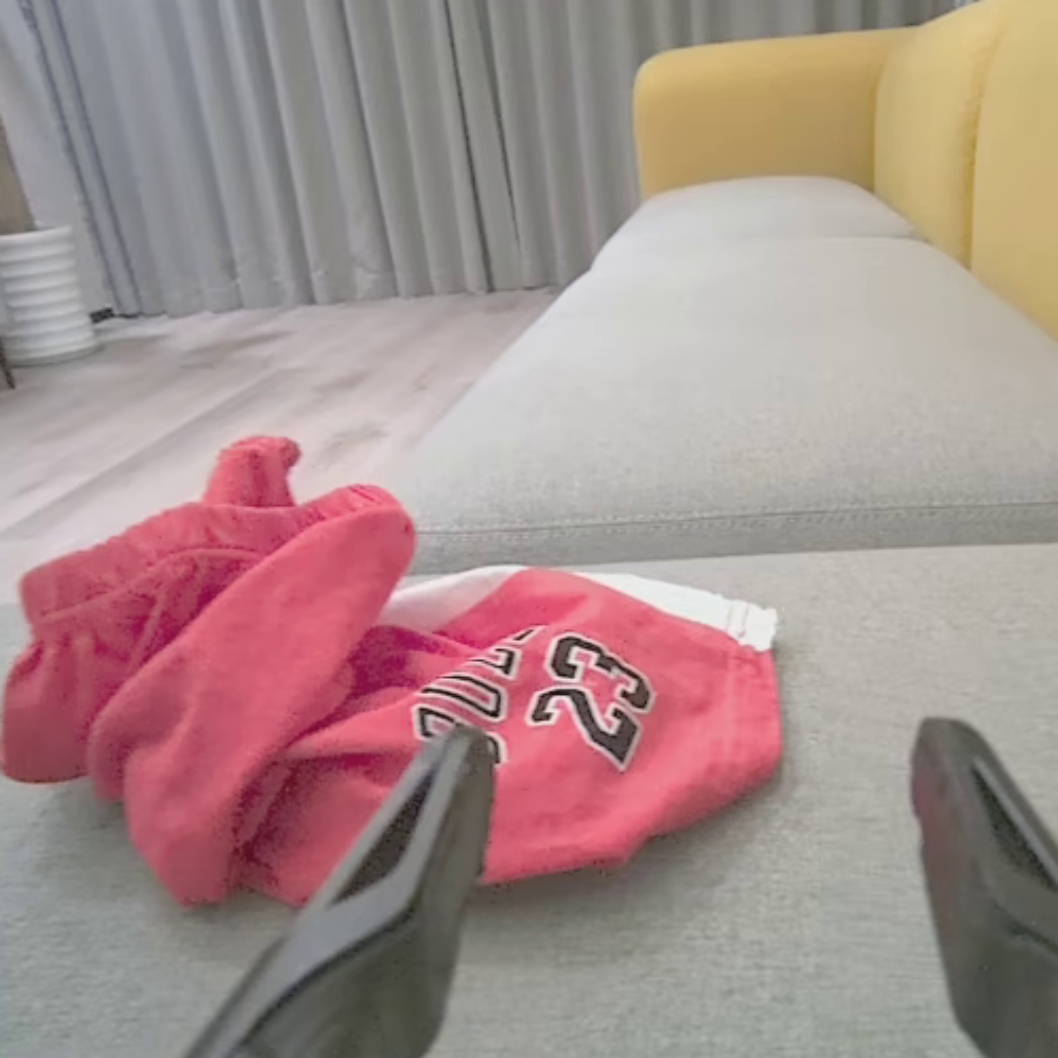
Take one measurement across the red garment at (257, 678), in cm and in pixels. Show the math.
Real span ≈ 18.3 cm
Endpoints: (21, 595), (676, 827)
Span in pixels = √((676 − 21)² + (827 − 595)²) = 695 px
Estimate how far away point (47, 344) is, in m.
2.97
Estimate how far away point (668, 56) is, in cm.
263.9
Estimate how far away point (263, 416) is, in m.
2.27
